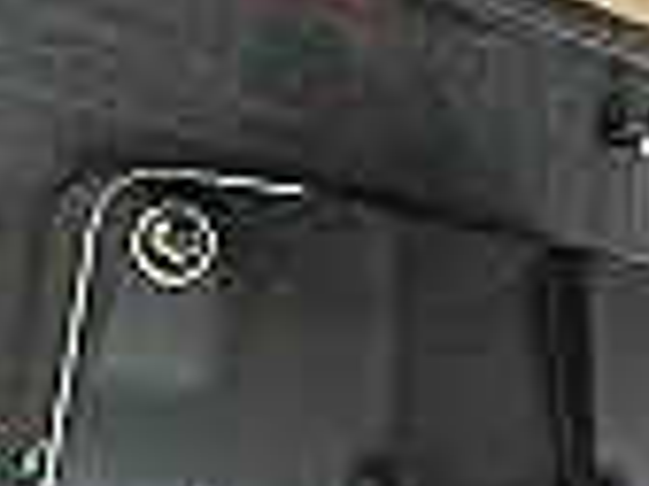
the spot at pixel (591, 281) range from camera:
60.1 cm
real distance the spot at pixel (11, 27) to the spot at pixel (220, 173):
25.1 cm
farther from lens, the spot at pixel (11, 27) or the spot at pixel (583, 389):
the spot at pixel (11, 27)
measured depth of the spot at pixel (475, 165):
88.7 cm
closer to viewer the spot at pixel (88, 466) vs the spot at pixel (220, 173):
the spot at pixel (88, 466)
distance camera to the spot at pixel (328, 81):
81.9 cm
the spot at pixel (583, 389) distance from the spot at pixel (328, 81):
44.8 cm
